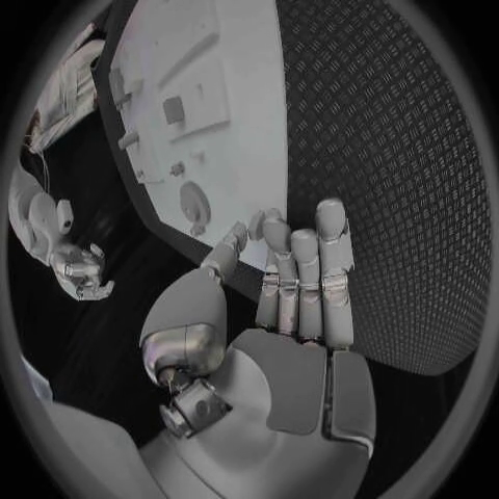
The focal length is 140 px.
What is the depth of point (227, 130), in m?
0.119
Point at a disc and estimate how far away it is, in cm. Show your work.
Pixel: (193, 201)
Opposite edges: (184, 184), (204, 224)
Span in the image = √((204 - 184)² + (224 - 184)²) = 45 px
Actual span ≈ 6.1 cm
Depth = focal length · actual span / span in the image = 140 · 6.1 / 45 = 19.0 cm
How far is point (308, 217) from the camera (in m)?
0.128
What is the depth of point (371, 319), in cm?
14.1
